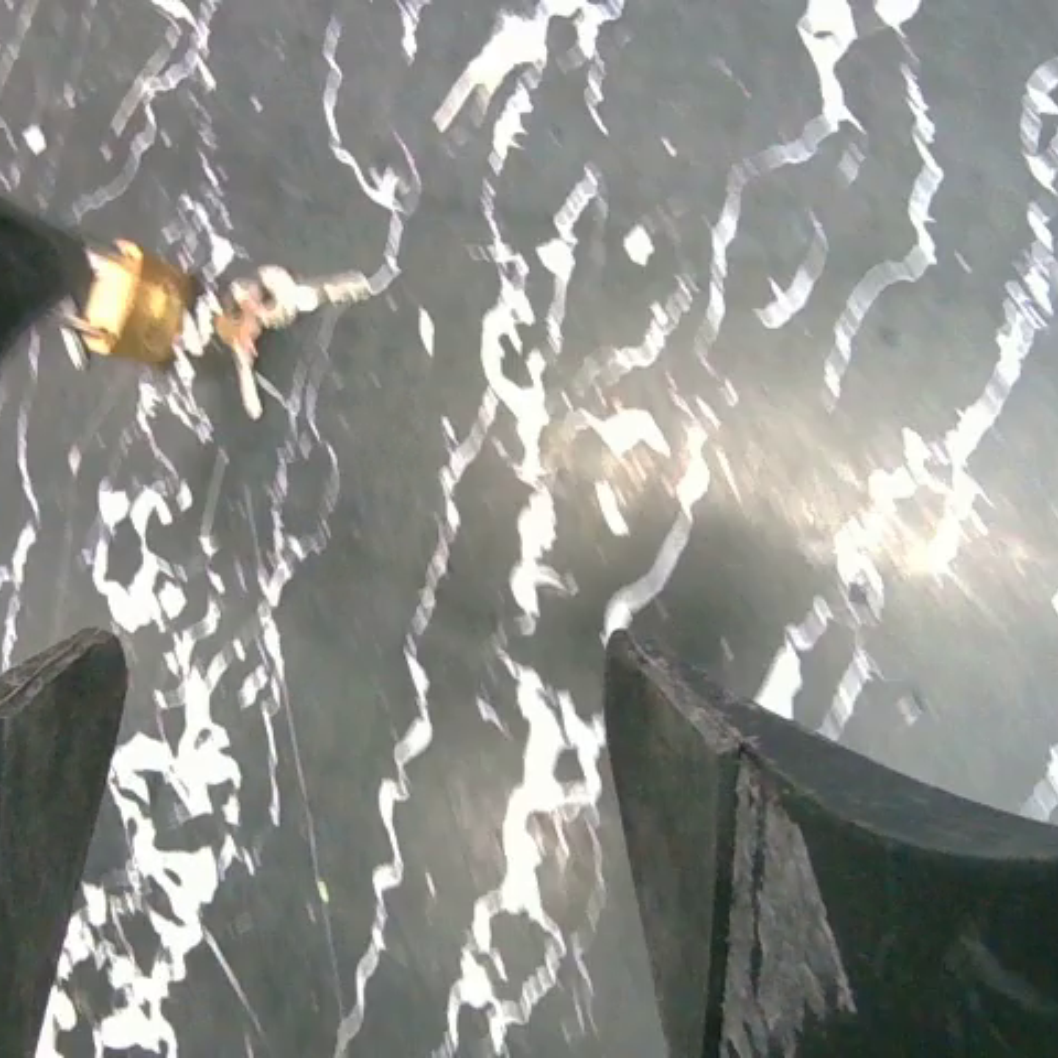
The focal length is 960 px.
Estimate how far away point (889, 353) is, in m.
0.23
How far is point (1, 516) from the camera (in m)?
0.30
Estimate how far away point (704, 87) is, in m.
0.24
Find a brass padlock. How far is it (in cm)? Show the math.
Location: (137, 303)
Edge pixels: (112, 356), (151, 256)
Span in the image = sqrt((151 - 112)^2 + (356 - 256)^2) = 107 px
Physical span ≈ 3.0 cm
Distance from the camera = focal length * physical span / span in the image = 960 * 3.0 / 107 = 26.9 cm
